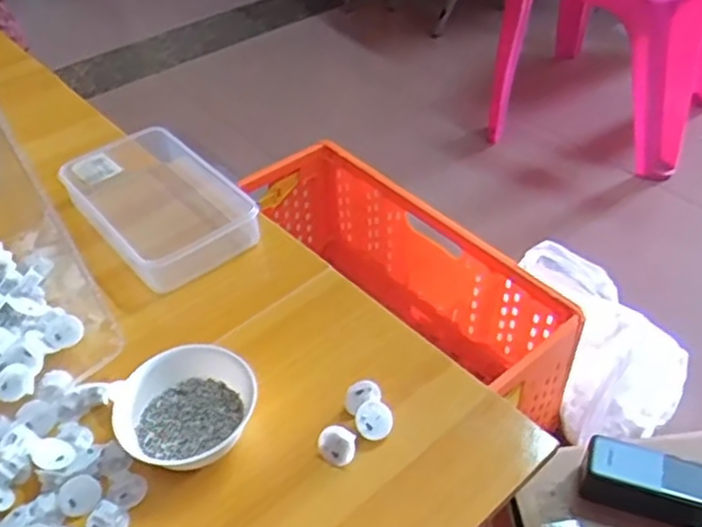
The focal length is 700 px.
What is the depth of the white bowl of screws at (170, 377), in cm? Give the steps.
Opposite edges: (106, 394), (257, 394)
True size ~ 13.3 cm
Size in the image = 257 - 106 = 151 px
Depth = focal length * true size / size in the image = 700 * 13.3 / 151 = 61.7 cm
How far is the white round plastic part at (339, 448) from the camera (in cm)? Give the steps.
Opposite edges: (337, 424), (337, 467)
True size ~ 3.6 cm
Size in the image = 467 - 424 = 43 px
Depth = focal length * true size / size in the image = 700 * 3.6 / 43 = 58.6 cm
